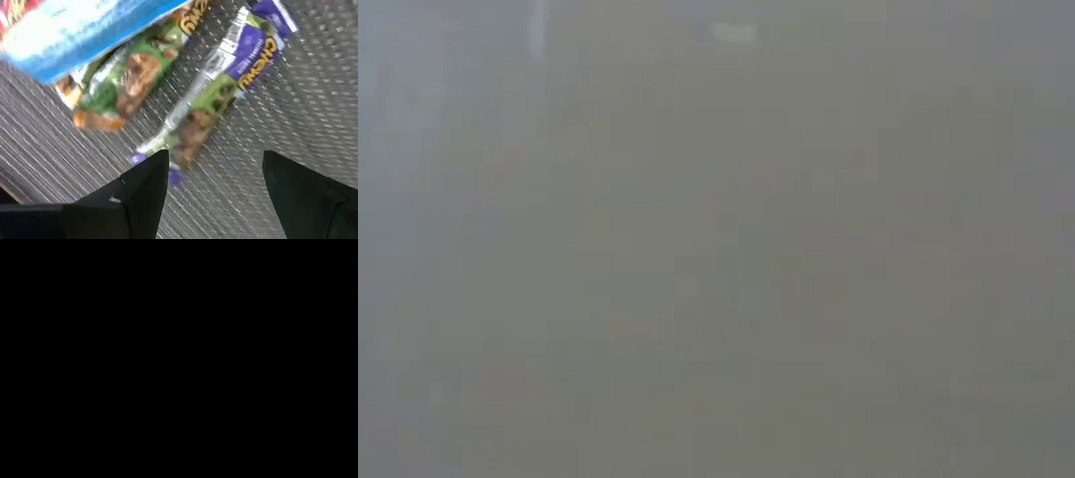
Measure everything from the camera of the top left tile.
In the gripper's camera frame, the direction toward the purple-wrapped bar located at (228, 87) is up.
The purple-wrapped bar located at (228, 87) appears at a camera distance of one hundred twenty-two millimetres.
